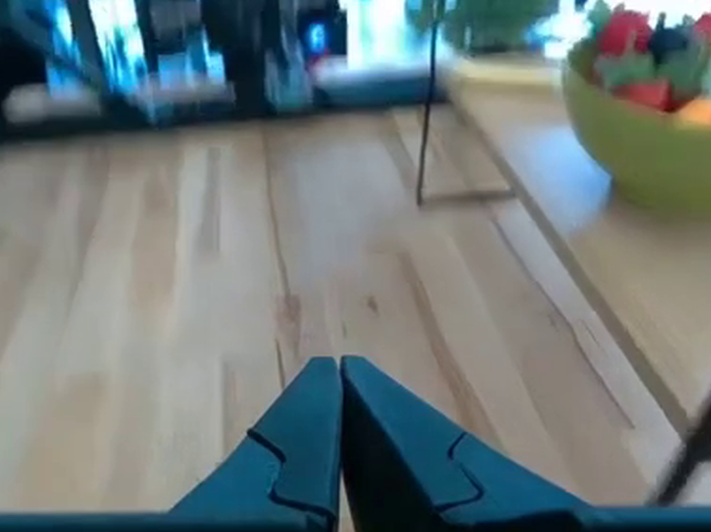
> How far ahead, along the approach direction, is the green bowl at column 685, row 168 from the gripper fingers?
19.6 centimeters from the fingertips.
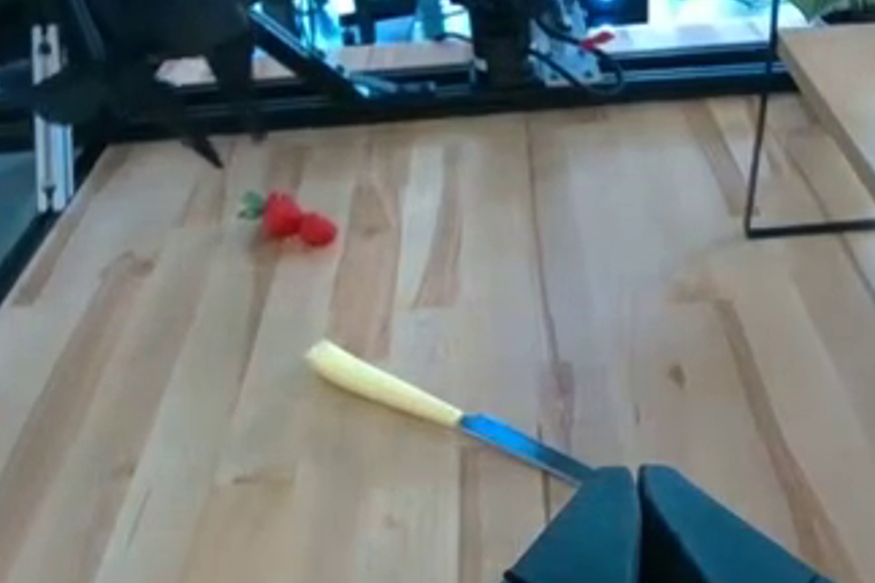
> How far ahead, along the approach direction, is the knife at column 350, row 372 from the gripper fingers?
38.3 centimeters from the fingertips.
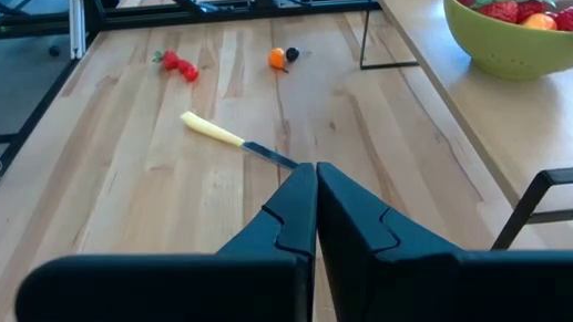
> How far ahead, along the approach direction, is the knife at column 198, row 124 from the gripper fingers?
38.3 centimeters from the fingertips.
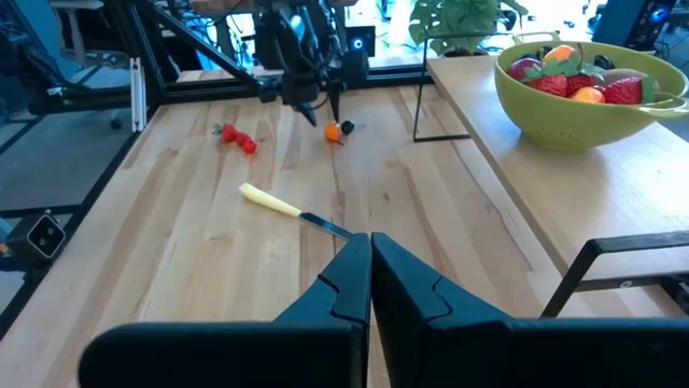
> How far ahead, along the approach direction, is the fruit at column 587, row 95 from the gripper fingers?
19.5 centimeters from the fingertips.
